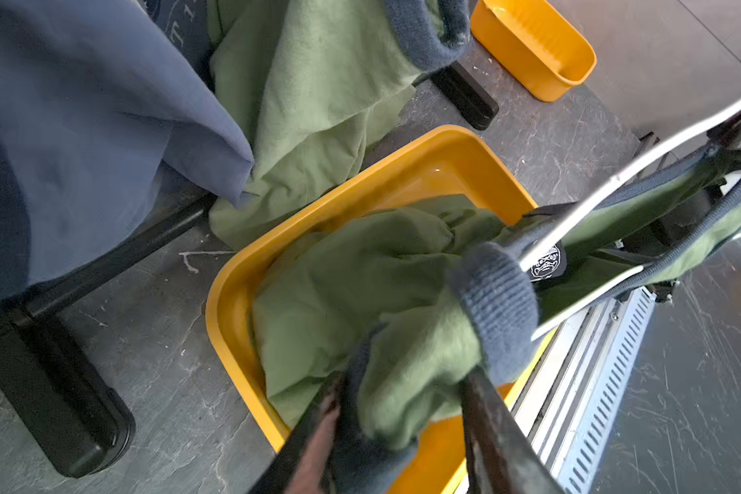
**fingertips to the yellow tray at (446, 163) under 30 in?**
Yes.

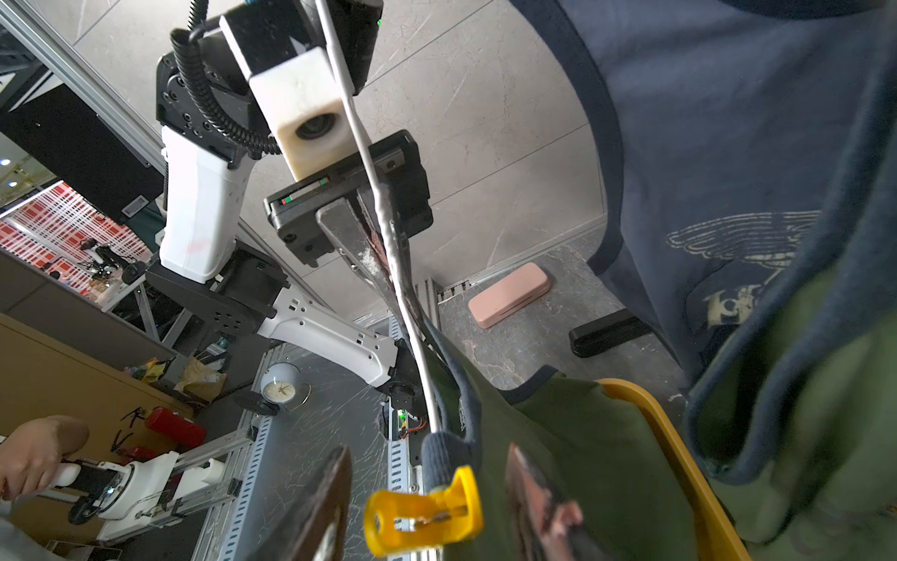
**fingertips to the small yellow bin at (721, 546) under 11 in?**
No.

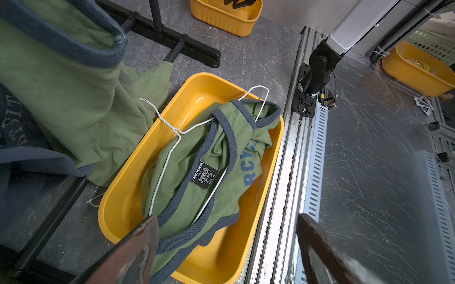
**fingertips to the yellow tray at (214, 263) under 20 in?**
Yes.

